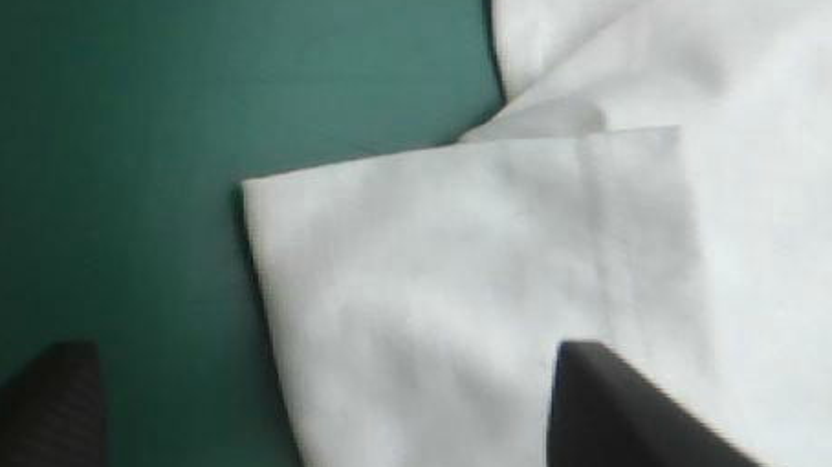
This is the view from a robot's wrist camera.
the T-shirt at pixel (481,323) lateral displacement from the fingertips (centimetres; use signs: + is left): -3
jaw tips to the T-shirt at pixel (481,323) forward along the tool axis (centimetres): 8
